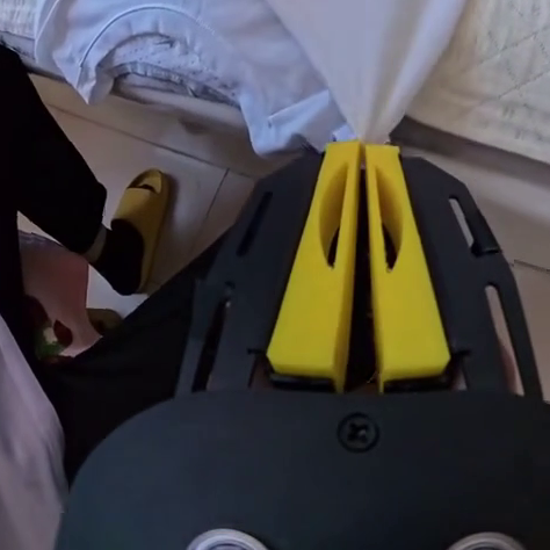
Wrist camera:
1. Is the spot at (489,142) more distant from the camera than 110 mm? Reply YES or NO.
YES
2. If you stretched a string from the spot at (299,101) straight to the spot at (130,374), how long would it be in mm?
Roughly 201 mm.
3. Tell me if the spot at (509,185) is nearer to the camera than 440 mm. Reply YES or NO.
YES
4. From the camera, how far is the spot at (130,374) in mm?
It's roughly 202 mm from the lens.
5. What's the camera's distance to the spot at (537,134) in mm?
The depth is 131 mm.
